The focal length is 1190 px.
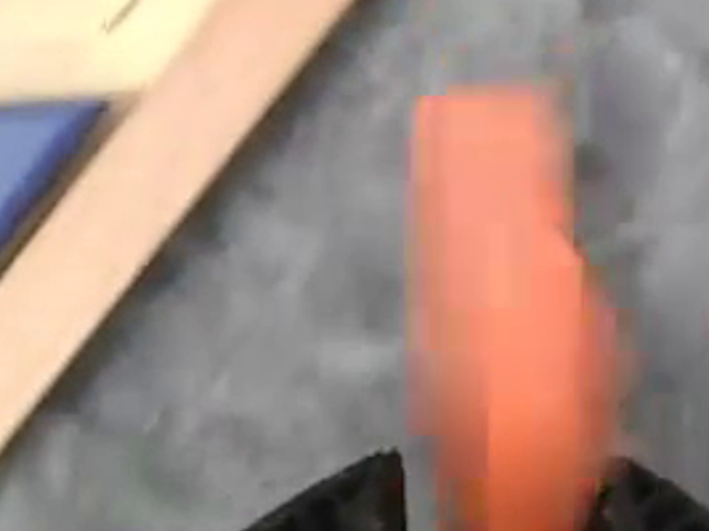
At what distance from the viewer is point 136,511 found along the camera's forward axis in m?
0.137

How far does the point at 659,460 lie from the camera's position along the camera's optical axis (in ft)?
0.448

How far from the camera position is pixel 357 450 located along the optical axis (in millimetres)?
136

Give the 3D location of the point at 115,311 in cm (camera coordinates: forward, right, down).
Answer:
(13.4, -2.6, 0.5)

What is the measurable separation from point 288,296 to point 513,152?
29 millimetres

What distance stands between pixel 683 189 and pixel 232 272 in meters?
0.051

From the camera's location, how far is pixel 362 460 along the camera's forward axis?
12.8 cm

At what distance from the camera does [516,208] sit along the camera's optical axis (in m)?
0.125

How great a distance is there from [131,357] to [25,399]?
1.2 cm

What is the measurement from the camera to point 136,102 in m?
0.125

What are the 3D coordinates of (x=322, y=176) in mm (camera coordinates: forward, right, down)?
(131, -3, -10)

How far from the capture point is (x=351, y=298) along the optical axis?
0.437 ft

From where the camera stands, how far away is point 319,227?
0.132 m

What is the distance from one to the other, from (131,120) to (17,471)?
0.042 meters

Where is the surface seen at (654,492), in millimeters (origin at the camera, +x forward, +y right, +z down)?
(117, 30, 23)

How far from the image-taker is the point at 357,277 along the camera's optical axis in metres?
0.133

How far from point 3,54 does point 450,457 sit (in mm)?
63
